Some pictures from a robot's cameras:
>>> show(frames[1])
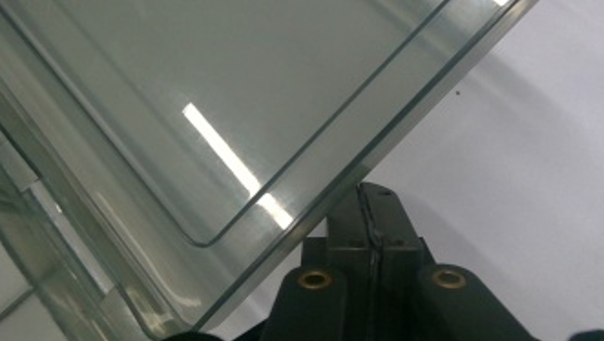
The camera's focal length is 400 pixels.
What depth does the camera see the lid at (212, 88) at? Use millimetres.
around 129 millimeters
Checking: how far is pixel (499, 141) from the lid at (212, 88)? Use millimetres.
around 89 millimeters
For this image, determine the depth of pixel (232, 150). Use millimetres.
around 118 millimeters
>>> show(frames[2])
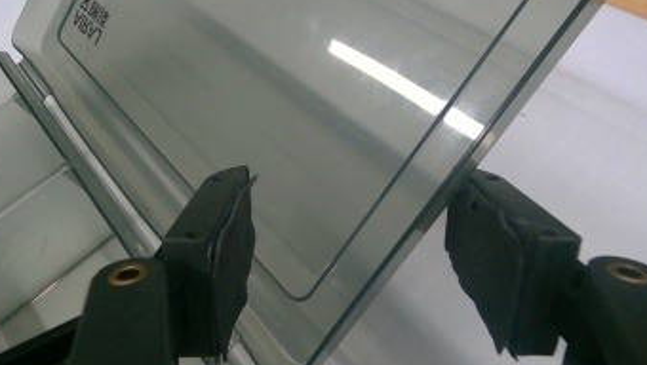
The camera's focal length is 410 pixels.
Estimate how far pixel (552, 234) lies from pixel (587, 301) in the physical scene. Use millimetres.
around 12 millimeters
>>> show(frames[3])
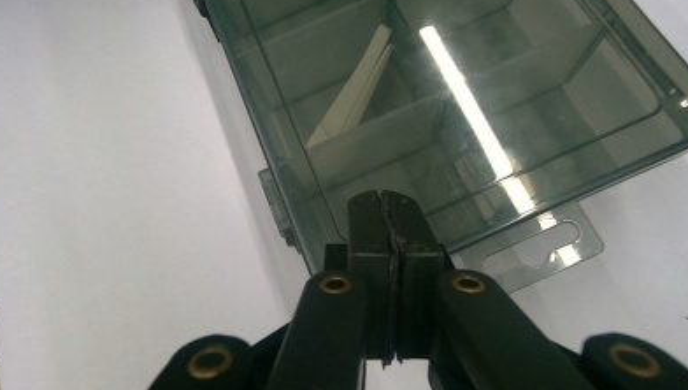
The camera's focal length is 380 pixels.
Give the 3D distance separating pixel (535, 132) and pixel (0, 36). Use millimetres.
around 291 millimeters
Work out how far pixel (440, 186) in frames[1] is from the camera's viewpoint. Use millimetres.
around 110 millimeters
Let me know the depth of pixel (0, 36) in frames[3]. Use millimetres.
around 219 millimeters
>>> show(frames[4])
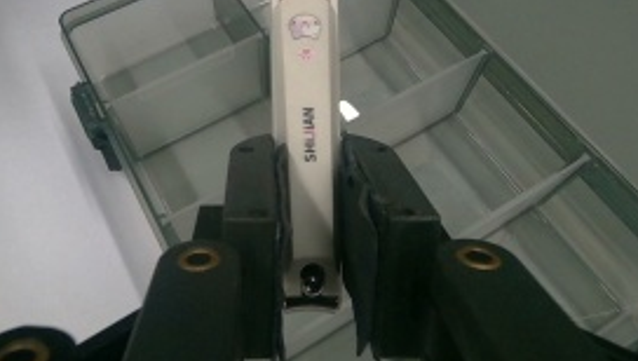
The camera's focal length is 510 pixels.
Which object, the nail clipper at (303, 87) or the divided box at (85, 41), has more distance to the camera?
the divided box
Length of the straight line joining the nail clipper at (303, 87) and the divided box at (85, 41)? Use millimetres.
around 140 millimeters
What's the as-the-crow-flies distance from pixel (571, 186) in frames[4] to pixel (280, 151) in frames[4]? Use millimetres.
around 121 millimeters
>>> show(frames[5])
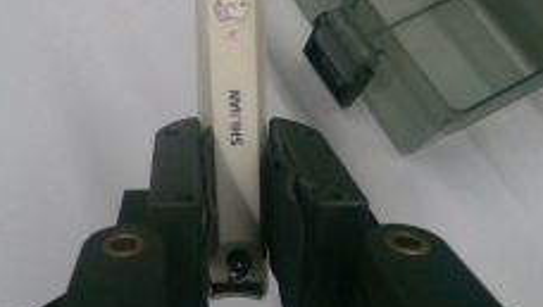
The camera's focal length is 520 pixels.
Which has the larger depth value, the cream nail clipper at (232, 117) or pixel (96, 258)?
the cream nail clipper at (232, 117)
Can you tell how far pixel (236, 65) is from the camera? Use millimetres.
around 92 millimeters
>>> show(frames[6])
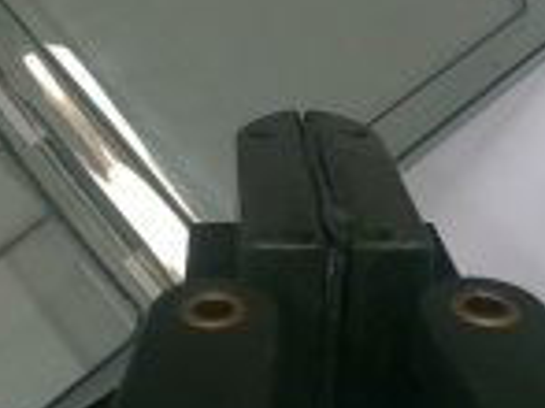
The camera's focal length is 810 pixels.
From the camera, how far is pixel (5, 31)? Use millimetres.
around 210 millimeters
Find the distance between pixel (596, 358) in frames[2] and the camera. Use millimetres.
around 63 millimeters
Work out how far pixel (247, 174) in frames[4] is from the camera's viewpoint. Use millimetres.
around 86 millimeters
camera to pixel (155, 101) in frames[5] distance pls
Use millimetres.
around 185 millimeters
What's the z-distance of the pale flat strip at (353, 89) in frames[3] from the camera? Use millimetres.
around 153 millimeters
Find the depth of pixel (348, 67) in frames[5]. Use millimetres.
around 169 millimeters
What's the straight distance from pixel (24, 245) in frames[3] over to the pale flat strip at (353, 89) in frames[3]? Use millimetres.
around 171 millimeters
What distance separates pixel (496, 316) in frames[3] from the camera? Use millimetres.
around 62 millimeters
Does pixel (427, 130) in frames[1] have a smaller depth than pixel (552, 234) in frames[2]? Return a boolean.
false
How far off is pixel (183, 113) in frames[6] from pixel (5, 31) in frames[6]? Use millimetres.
around 55 millimeters
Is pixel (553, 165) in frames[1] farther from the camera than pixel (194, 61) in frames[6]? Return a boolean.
false
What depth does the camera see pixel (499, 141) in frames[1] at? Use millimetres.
around 112 millimeters
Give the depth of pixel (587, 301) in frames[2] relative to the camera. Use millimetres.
around 65 millimeters
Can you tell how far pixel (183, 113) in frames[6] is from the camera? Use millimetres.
around 201 millimeters
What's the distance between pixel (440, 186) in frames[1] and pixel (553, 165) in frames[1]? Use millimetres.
around 32 millimeters
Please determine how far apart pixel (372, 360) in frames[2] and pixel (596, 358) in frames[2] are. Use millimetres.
around 80 millimeters
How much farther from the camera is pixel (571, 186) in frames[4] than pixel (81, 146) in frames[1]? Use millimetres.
66 millimeters
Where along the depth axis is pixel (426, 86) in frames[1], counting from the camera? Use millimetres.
around 105 millimeters
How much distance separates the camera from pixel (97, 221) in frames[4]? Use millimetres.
around 192 millimeters
